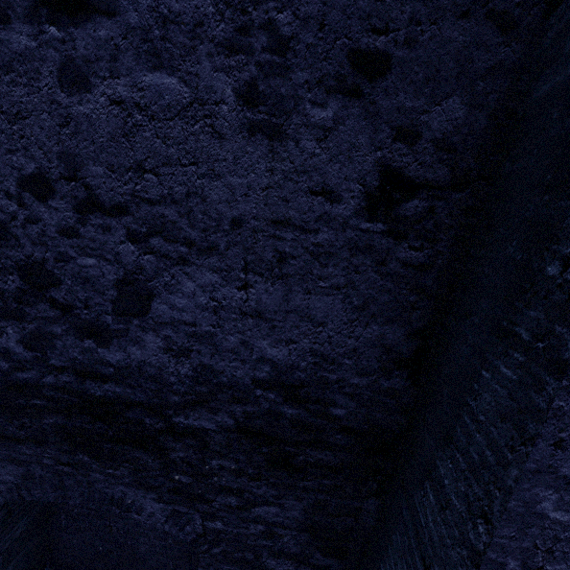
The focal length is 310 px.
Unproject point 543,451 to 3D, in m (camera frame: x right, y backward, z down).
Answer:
(0.81, -0.96, 0.52)

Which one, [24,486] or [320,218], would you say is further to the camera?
[24,486]

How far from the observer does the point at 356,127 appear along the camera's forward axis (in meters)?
1.46

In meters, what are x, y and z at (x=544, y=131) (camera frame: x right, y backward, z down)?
(0.99, -1.19, -0.58)

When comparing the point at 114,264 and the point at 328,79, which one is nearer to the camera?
the point at 328,79

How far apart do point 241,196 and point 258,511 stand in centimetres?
200

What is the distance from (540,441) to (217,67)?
1909 millimetres

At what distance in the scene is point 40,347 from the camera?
5.84ft

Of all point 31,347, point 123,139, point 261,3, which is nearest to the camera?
point 261,3

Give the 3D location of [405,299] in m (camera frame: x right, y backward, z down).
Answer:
(0.64, -1.64, 0.08)

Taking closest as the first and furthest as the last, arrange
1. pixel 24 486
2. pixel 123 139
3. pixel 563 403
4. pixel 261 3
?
pixel 563 403
pixel 261 3
pixel 123 139
pixel 24 486

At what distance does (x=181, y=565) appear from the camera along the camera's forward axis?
263cm

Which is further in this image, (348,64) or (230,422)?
(230,422)

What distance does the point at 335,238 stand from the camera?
1580mm

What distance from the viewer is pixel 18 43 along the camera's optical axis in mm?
1421

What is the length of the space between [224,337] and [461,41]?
5.89 ft

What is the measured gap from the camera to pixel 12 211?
1601 mm

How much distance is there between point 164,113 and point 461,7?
1.38m

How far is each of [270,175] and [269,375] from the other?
43.2 inches

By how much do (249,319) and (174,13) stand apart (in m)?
1.45

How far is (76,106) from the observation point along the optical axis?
1474 millimetres

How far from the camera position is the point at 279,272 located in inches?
64.2

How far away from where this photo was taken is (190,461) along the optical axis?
1.93 metres
